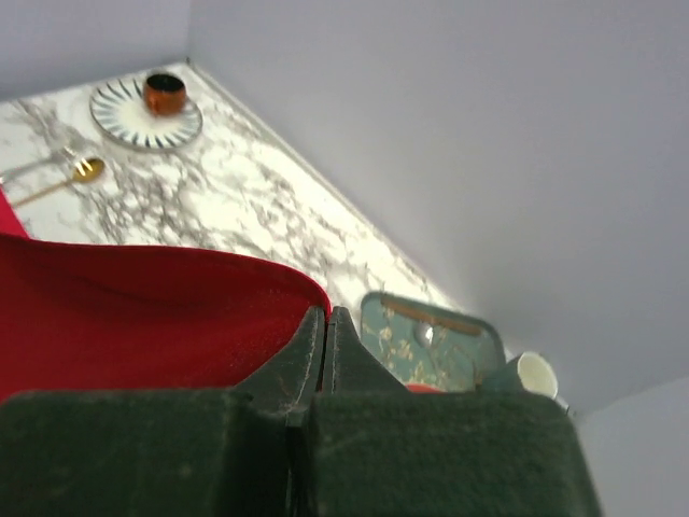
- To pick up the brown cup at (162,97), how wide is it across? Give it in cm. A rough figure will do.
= 8
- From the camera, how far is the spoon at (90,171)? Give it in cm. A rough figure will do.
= 70
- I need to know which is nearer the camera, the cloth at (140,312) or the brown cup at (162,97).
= cloth
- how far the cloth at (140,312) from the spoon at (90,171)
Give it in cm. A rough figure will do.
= 63
